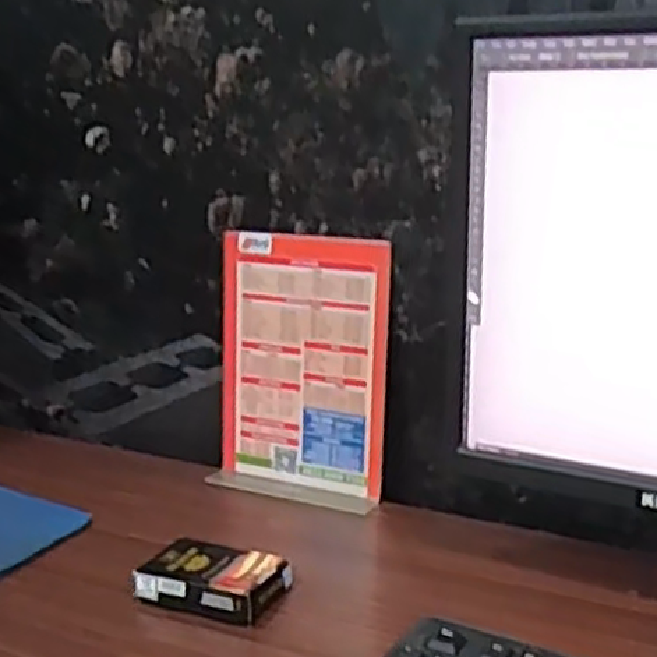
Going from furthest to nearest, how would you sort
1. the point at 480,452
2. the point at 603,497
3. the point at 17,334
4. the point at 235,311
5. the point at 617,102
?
the point at 17,334 → the point at 235,311 → the point at 603,497 → the point at 480,452 → the point at 617,102

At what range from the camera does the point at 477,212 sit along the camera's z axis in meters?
0.61

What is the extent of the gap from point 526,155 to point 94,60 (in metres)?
0.43

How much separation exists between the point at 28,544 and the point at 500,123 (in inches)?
18.01

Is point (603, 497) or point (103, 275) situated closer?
point (603, 497)

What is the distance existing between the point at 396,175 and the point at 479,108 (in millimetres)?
153

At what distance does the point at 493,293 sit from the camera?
2.028 ft

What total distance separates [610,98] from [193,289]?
1.364ft

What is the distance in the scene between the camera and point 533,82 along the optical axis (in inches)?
22.48

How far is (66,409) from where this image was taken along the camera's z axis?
96.7cm

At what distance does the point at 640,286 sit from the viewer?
57.1 centimetres

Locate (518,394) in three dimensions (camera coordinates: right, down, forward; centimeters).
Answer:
(12.4, 4.3, 62.8)

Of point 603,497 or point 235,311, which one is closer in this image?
point 603,497

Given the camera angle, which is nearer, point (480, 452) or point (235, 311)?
point (480, 452)

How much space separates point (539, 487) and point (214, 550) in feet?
0.86

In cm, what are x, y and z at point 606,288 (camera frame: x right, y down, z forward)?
(16.6, -2.4, 58.2)

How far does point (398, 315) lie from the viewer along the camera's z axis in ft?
2.51

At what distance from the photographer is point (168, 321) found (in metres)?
0.87

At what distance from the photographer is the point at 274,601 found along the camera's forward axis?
0.64m

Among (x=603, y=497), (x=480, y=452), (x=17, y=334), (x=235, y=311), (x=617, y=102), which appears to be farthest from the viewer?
(x=17, y=334)

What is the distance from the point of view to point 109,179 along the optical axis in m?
0.86

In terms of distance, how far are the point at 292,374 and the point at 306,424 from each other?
4.4 centimetres

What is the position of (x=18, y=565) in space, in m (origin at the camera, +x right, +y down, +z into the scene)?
(-0.228, 0.175, 0.696)
